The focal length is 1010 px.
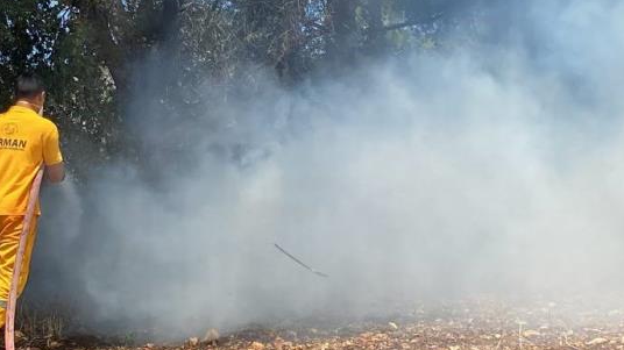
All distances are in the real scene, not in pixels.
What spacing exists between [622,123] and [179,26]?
4203 millimetres

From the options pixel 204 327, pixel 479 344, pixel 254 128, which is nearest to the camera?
pixel 479 344

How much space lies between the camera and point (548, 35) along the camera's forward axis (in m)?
10.5

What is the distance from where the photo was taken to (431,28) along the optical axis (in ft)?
37.7

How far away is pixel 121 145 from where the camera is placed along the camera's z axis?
9003 mm

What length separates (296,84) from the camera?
10180mm

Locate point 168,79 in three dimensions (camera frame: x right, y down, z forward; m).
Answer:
(-1.34, -0.89, 9.35)

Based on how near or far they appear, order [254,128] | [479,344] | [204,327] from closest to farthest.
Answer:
[479,344], [204,327], [254,128]

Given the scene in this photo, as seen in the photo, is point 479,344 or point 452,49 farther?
point 452,49

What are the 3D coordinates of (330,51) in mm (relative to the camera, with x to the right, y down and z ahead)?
(189, -1293, 10536)

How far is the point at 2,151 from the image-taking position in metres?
6.17

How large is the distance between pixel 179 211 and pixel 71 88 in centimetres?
146

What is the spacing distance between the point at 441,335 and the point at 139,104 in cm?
382

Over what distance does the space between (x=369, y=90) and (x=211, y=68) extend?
160 cm

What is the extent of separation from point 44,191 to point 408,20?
4.80 meters

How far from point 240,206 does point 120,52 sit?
5.79 ft

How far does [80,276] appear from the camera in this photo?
863 cm

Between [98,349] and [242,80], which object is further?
[242,80]

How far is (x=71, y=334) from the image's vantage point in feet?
24.9

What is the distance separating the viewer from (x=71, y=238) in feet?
28.7

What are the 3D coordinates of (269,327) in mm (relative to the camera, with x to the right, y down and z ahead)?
(-310, 1100, 7361)

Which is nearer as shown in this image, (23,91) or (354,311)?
(23,91)

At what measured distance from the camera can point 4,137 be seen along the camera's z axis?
20.3 ft
